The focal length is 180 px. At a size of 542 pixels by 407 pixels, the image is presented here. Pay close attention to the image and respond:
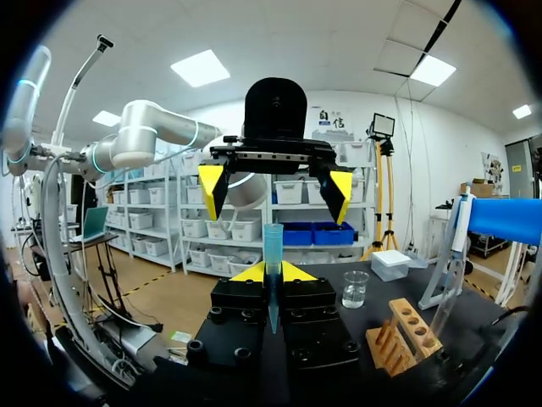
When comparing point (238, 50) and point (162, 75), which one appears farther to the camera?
point (162, 75)

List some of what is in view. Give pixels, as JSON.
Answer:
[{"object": "beaker", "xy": [356, 289]}, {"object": "bluish test tube", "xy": [273, 242]}]

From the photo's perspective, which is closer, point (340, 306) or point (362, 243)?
point (340, 306)

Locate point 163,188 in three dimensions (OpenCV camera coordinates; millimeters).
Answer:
(-1593, -136, 2215)

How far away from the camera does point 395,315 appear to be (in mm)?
199

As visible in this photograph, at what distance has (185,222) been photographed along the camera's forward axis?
206.4 cm

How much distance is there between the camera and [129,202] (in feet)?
7.836

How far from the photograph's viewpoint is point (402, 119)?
2.057m

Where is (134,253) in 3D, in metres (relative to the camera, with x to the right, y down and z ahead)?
(-2.461, 0.977, 2.297)

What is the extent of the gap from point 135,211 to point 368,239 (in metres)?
3.826

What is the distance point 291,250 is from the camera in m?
2.148

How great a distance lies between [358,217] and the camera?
2179mm

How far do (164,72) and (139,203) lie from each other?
2.018m

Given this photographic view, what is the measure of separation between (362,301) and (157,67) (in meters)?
2.765

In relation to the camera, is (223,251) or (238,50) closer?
(238,50)

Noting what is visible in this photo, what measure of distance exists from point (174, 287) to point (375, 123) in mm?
2792

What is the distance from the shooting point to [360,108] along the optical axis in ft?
7.181

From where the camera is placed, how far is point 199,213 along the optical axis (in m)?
2.577
